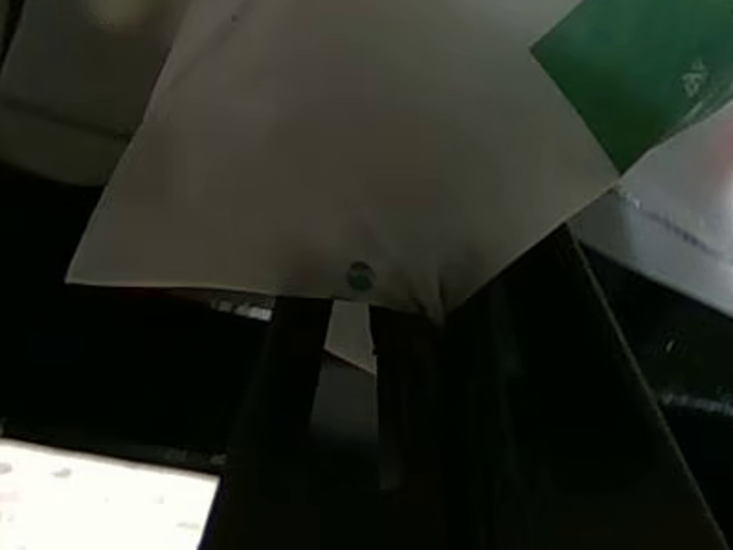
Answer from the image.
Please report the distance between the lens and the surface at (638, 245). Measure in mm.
157 mm.
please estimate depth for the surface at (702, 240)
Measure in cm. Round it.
15 cm.
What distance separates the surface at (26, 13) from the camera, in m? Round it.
0.14 m.
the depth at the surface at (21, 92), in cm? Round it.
14 cm.
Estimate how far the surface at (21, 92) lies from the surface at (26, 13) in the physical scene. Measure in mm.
11 mm.
